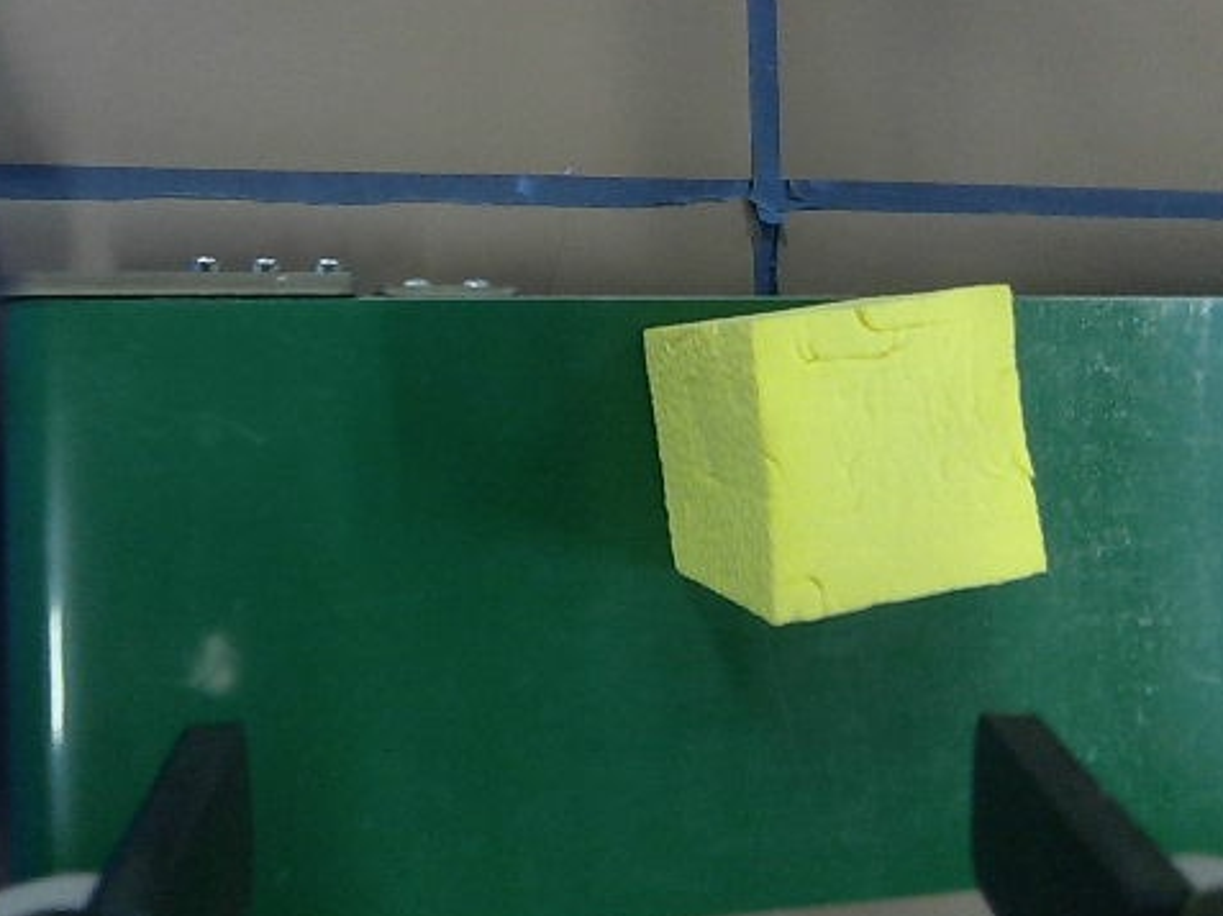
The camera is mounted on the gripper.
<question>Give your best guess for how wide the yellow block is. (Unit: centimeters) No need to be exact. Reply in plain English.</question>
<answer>The yellow block: about 5 cm.</answer>
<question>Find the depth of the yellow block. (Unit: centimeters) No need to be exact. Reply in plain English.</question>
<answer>I'd say 22 cm.</answer>
